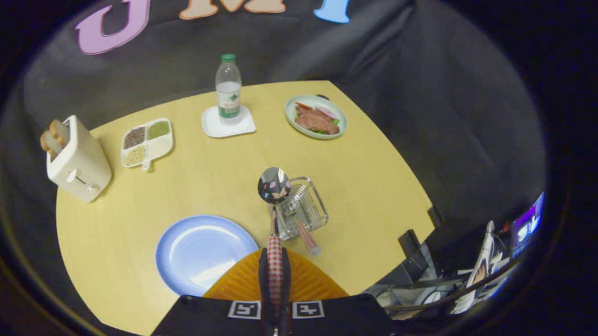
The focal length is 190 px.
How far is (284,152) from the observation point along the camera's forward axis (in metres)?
0.486

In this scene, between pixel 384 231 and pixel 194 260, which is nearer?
pixel 194 260

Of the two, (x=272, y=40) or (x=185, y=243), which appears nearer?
(x=185, y=243)

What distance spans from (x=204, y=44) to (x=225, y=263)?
0.727m

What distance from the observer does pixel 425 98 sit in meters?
0.647

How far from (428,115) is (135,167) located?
3.569 feet

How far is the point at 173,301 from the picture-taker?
0.670 ft

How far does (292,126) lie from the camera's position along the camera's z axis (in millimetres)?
555

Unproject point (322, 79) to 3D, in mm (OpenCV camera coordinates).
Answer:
(123, -487, 808)

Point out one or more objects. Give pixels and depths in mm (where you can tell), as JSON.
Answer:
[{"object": "spoon", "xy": [274, 192], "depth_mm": 197}, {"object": "water bottle", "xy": [228, 87]}, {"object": "yellow table", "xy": [364, 192], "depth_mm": 467}, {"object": "wire cutlery holder", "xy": [302, 208]}, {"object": "white toaster", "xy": [77, 161]}, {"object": "fork", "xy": [305, 234]}]

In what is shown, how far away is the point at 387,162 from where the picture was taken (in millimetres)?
562

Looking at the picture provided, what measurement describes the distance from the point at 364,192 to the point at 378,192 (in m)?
0.049

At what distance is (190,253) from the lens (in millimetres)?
273

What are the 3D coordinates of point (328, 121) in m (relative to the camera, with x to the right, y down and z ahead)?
(0.095, -0.167, 0.568)

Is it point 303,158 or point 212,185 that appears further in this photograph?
point 303,158

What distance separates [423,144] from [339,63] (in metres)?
0.587

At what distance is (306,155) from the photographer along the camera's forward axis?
0.498 meters

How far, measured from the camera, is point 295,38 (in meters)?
0.563
